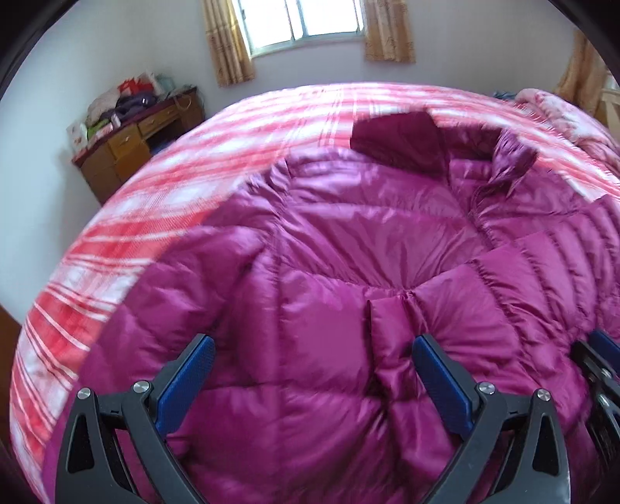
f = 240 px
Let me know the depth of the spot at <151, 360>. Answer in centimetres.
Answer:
9.3 centimetres
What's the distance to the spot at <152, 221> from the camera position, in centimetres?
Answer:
27.3 centimetres
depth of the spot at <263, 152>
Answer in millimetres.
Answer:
342 millimetres
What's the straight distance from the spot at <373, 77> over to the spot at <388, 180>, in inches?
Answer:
72.0 inches
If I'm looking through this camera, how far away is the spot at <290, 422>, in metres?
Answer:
0.074 metres
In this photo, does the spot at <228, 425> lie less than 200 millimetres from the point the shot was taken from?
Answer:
yes
